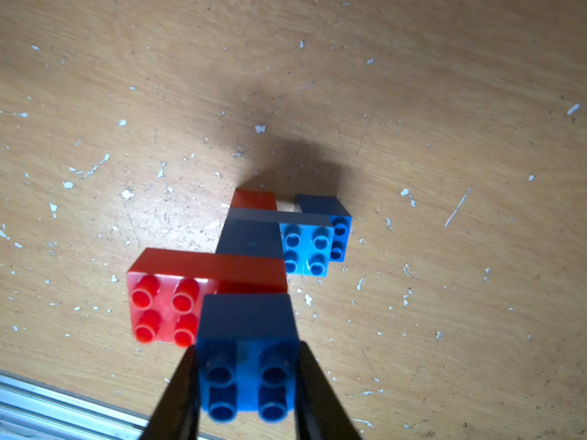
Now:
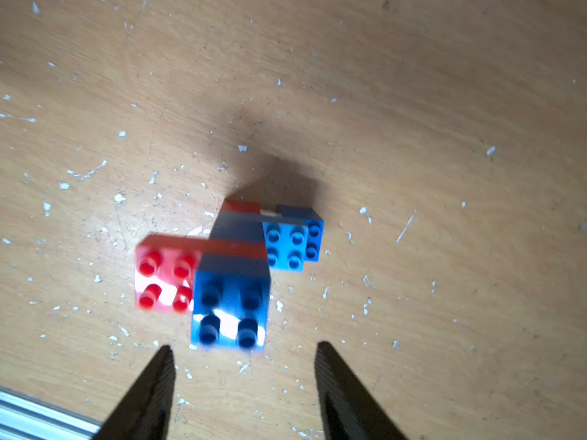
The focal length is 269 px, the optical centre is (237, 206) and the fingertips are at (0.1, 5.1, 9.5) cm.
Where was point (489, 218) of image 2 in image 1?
[562, 193]
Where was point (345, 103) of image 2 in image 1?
[384, 63]
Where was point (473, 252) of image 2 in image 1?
[539, 233]
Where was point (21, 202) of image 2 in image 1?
[27, 205]
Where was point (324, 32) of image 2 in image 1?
out of view
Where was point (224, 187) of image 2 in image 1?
[242, 175]
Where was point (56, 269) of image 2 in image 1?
[71, 271]
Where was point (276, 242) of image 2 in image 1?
[296, 246]
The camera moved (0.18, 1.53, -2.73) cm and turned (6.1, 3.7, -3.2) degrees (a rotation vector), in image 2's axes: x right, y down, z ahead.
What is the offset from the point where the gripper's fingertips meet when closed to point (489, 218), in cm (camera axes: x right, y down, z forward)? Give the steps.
Same point in image 1: (562, 193)
Lens distortion: small
Corrected for the turn = (562, 193) rotated by (-6.1, -3.7, 3.2) degrees = (523, 238)
Disparity in x = 523 - 489 = 34 px
Pixels from centre = 523 - 237 = 286 px
Depth = (focal length * move right - pixels from centre * move ahead) / disparity = (269 * 0.18 - 286 * (-2.73)) / 34 = (48.42 - (-780.78)) / 34 = 829.2 / 34 = 24.4 cm
Right of the camera = (x - centre x) * depth / focal length = (489 - 237) * 24.4 / 269 = 22.9 cm
Down from the camera = (y - centre y) * depth / focal length = (218 - 206) * 24.4 / 269 = 1.1 cm
From the fingertips = (right, down, depth) - fingertips = (22.9, 1.1, 24.4) - (0.1, 5.1, 9.5) = (22.8, -4.0, 14.9) cm
Would the fingertips close on that exact spot? no
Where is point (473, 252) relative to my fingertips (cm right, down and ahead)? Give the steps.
Same point in image 1: (539, 233)
Lens distortion: small
Corrected for the turn = (539, 233) rotated by (-6.1, -3.7, 3.2) degrees = (505, 275)
Disparity in x = 505 - 473 = 32 px
Pixels from centre = 505 - 237 = 268 px
Depth = (focal length * move right - pixels from centre * move ahead) / disparity = (269 * 0.18 - 268 * (-2.73)) / 32 = (48.42 - (-731.64)) / 32 = 780.06 / 32 = 24.4 cm
Right of the camera: about 21.5 cm
Down from the camera: about 3.9 cm
From the fingertips = (right, down, depth) - fingertips = (21.5, 3.9, 24.4) - (0.1, 5.1, 9.5) = (21.4, -1.2, 14.9) cm
Would the fingertips close on that exact spot? no
